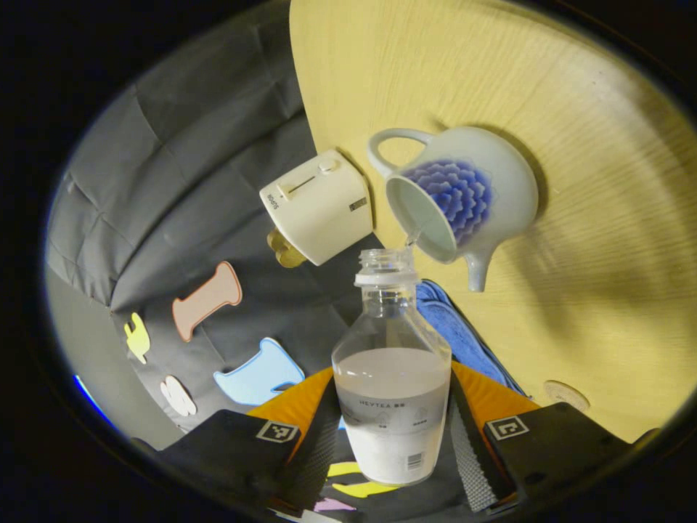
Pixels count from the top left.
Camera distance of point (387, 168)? 14.4 centimeters.
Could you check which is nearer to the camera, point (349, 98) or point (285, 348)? Point (349, 98).
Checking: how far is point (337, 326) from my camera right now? 53.8 centimeters.
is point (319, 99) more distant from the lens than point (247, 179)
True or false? False.
